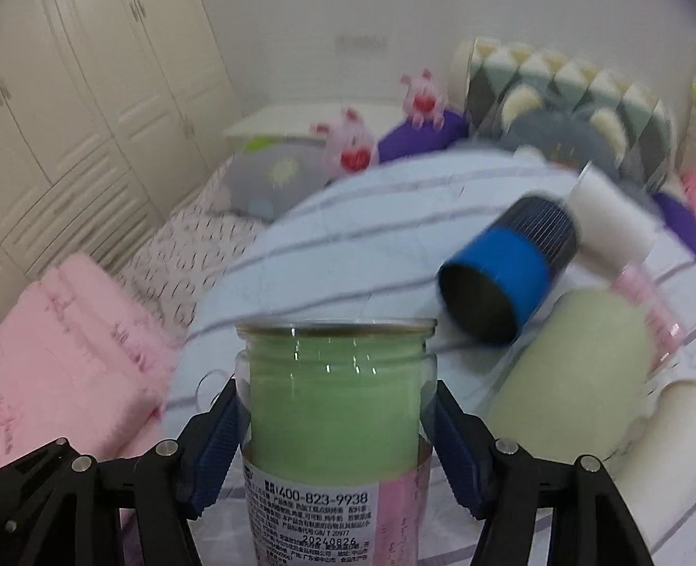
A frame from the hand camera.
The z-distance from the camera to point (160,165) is 139 centimeters.
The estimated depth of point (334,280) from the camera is 25 centimeters.
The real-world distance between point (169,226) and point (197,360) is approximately 119 centimeters.
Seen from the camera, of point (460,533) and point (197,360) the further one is point (197,360).
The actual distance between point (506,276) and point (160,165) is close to 176 centimeters.
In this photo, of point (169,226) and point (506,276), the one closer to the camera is point (506,276).
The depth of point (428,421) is 8 centimeters.
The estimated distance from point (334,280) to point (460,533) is 20 centimeters.
